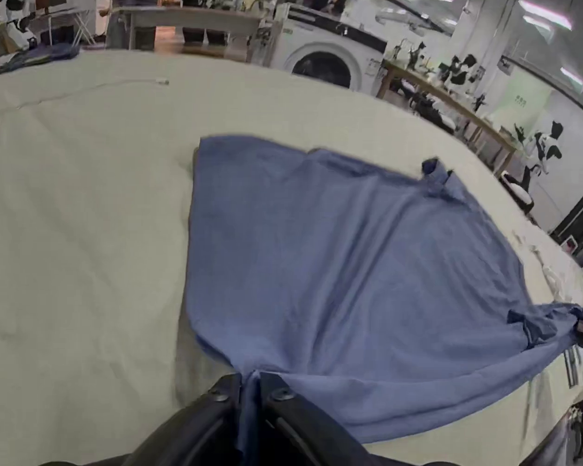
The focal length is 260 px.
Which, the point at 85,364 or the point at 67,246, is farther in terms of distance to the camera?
the point at 67,246

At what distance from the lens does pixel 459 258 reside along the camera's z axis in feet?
1.266

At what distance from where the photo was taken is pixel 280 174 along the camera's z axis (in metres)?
0.352

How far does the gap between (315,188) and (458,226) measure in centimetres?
31.3

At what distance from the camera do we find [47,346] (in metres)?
0.123

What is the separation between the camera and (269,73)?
2.540 feet

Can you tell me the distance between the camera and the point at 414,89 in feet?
17.943

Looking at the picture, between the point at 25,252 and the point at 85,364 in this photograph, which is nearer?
the point at 85,364

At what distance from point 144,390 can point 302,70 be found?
1587 millimetres

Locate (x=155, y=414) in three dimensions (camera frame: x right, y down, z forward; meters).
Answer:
(-0.088, 0.122, 0.132)

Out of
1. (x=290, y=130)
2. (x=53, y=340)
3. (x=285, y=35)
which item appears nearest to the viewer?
(x=53, y=340)

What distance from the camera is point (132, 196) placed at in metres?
0.241

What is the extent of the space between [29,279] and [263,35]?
1.670 meters

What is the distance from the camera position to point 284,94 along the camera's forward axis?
617 mm

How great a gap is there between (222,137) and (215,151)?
31mm

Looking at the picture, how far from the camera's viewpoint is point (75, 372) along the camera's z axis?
0.407ft

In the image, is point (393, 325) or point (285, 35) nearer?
point (393, 325)

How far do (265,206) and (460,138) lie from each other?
17.039 feet

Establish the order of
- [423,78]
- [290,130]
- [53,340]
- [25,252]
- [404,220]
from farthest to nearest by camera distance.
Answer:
1. [423,78]
2. [290,130]
3. [404,220]
4. [25,252]
5. [53,340]

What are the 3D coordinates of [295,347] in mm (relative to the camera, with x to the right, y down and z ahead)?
(5, 94, 203)

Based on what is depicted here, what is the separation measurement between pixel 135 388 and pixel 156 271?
99mm

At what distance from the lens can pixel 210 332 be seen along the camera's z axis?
0.604 ft

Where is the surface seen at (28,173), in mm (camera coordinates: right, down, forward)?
(-309, -85, 205)
